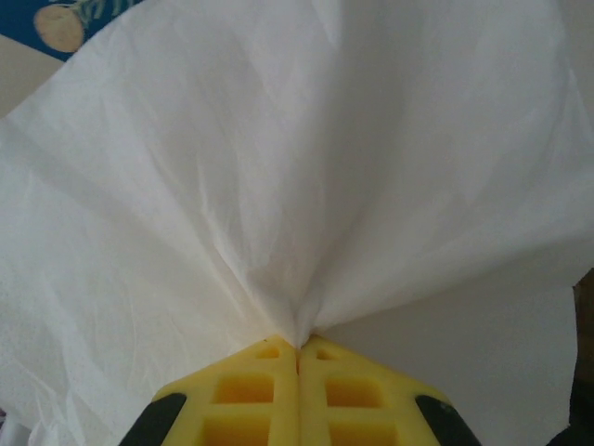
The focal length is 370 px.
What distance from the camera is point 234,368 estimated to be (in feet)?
0.24

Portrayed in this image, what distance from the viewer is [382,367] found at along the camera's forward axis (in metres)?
0.07

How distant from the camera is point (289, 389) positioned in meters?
0.07

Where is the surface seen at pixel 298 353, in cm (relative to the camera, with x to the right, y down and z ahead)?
(0.1, 2.8, 8.0)

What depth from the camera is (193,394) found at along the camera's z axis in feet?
0.21

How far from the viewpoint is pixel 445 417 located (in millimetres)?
58

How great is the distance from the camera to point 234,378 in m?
0.07

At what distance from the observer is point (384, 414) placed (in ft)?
0.19

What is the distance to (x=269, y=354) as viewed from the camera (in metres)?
0.08

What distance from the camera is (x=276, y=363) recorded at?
7.5 cm

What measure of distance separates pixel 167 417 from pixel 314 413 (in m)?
0.02

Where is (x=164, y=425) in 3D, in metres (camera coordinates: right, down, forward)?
(-0.020, 0.031, 0.056)

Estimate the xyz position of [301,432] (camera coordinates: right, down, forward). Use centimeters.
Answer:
(0.1, 3.2, 5.6)
